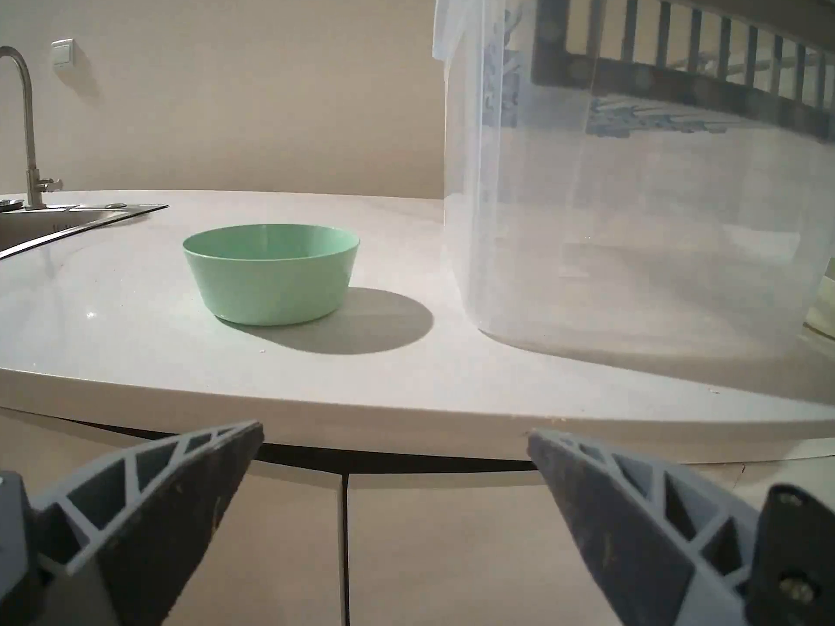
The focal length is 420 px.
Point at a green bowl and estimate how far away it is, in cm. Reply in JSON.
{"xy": [257, 273], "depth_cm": 23.7}
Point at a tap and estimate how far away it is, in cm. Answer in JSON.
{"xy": [37, 187], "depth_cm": 68.8}
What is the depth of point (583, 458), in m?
0.09
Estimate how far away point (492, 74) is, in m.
0.20
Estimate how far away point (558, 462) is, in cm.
9.8
